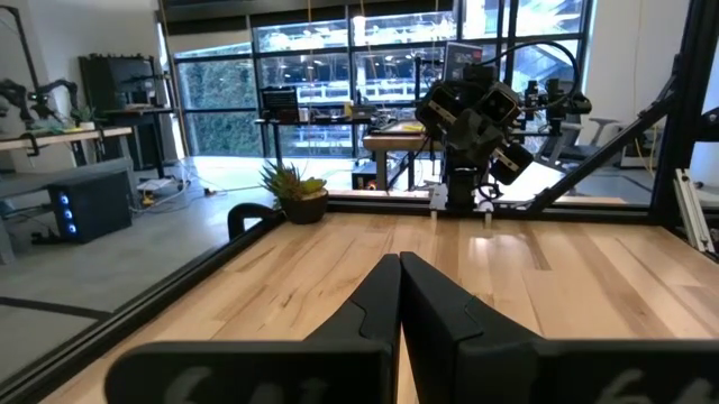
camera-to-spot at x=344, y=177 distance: 363 cm.
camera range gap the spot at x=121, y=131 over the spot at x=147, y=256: 75 cm.
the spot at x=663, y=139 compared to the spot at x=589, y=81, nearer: The spot at x=663, y=139.
